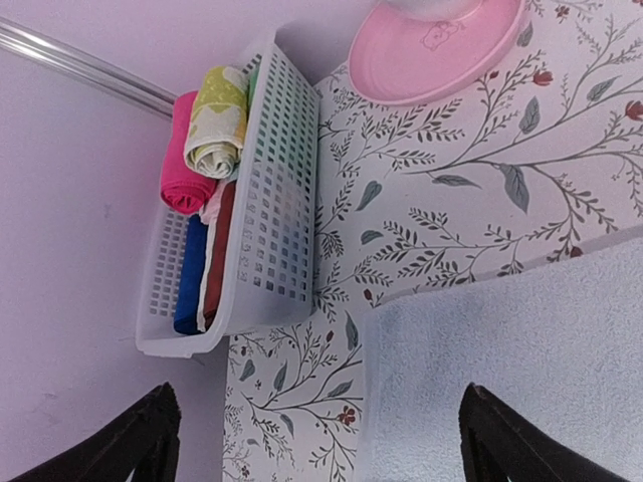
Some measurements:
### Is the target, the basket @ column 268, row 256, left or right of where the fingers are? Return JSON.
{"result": "left"}

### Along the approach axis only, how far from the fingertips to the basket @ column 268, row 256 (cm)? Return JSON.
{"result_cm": 16.1}

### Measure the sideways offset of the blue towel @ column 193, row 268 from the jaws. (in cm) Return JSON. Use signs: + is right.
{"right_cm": -14.6}

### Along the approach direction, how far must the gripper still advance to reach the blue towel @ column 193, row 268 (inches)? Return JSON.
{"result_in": 10.3}

